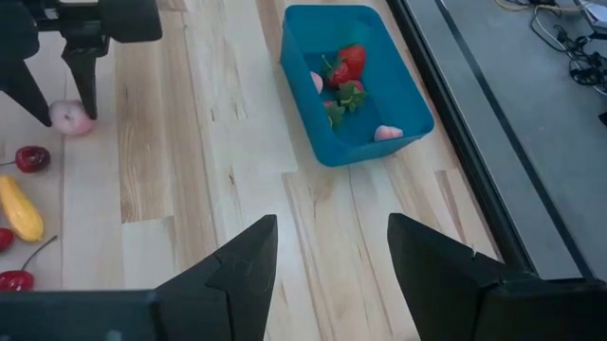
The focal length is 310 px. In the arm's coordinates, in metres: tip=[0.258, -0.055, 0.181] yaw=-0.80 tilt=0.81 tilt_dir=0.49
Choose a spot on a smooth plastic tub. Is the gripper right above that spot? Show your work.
Smooth plastic tub: pixel (321, 27)
Going straight down, the gripper lands at: (256, 275)
Error right in the picture ~ 0.056 m
Error up in the picture ~ 0.291 m
Picture right, in the arm's axes = (cos(yaw), sin(yaw)) = (cos(-0.80), sin(-0.80)) = (0.697, -0.717)
Picture up, in the arm's axes = (-sin(yaw), cos(yaw)) = (0.717, 0.697)
Move = error right * picture right + error up * picture up = 0.056 * (0.697, -0.717) + 0.291 * (0.717, 0.697) = (0.248, 0.163) m
New position = tip + move = (0.258, -0.055) + (0.248, 0.163) = (0.506, 0.108) m
Length of the move = sqrt(0.248**2 + 0.163**2) = 0.297 m
Lined up (within 0.02 m)? 0.297 >= 0.02, so no
